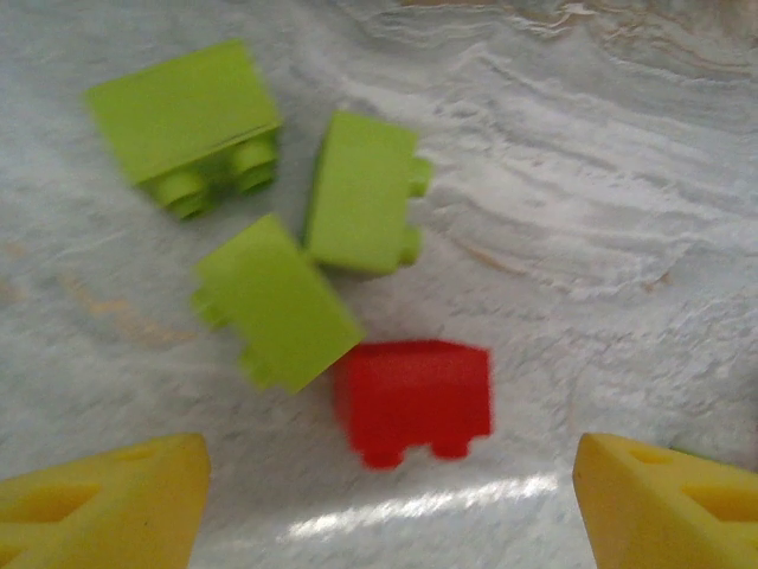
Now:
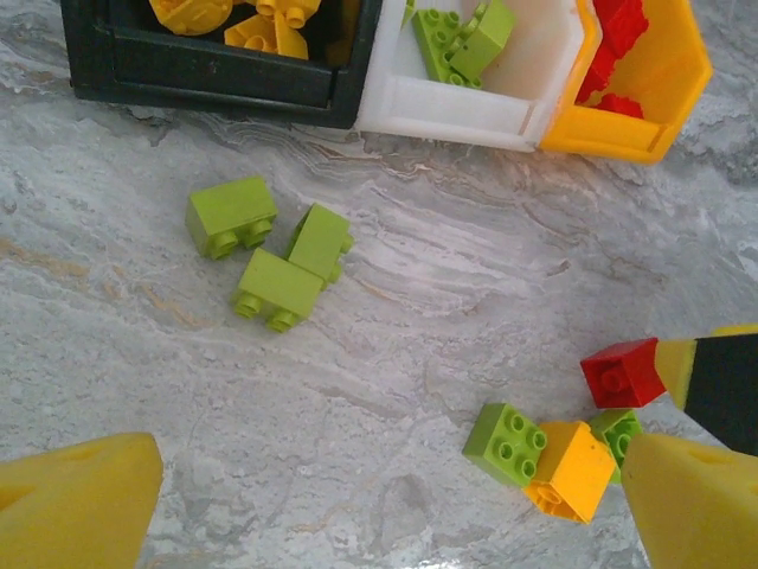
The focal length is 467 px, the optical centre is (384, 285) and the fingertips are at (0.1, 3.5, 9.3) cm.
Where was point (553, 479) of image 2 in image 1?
out of view
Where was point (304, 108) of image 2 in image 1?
out of view
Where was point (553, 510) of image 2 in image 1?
out of view
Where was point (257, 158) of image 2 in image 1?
[263, 9]
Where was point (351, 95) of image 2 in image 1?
out of view
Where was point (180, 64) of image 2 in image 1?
out of view
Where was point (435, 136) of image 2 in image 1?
out of view
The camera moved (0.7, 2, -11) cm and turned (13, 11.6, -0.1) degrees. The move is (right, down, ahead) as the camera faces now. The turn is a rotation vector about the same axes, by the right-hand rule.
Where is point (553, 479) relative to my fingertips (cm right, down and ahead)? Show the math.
Match in image 1: out of view, so can't triangulate
Depth: about 22.9 cm
Right of the camera = (x - centre x) * depth / focal length = (553 - 384) * 22.9 / 467 = 8.3 cm
Down from the camera = (y - centre y) * depth / focal length = (479 - 285) * 22.9 / 467 = 9.5 cm
Offset = (right, down, depth) - fingertips = (8.3, 9.5, 22.9) - (0.1, 3.5, 9.3) = (8.2, 6.0, 13.6) cm
Between the fingers? no
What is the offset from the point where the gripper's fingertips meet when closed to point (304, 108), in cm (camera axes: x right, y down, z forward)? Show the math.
Match in image 1: out of view, so can't triangulate
Depth: about 21.9 cm
Right of the camera = (x - centre x) * depth / focal length = (304 - 384) * 21.9 / 467 = -3.8 cm
Down from the camera = (y - centre y) * depth / focal length = (108 - 285) * 21.9 / 467 = -8.3 cm
Offset = (right, down, depth) - fingertips = (-3.8, -8.3, 21.9) - (0.1, 3.5, 9.3) = (-3.9, -11.8, 12.6) cm
Between the fingers? no
